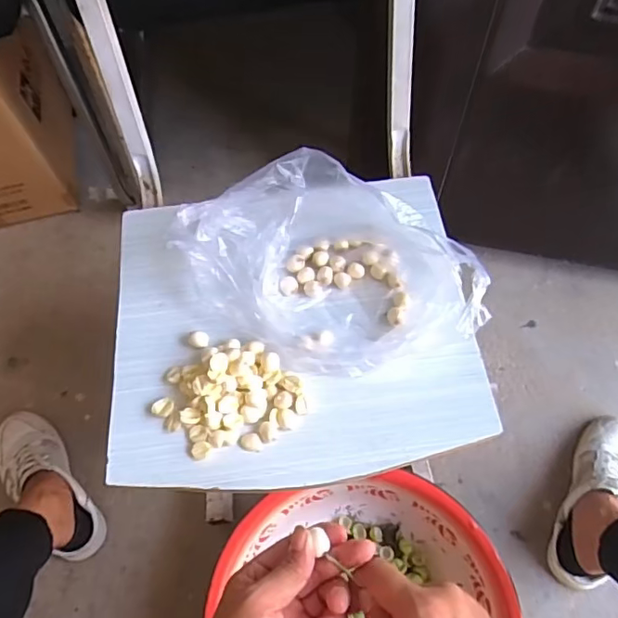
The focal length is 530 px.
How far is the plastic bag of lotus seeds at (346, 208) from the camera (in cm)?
48.0
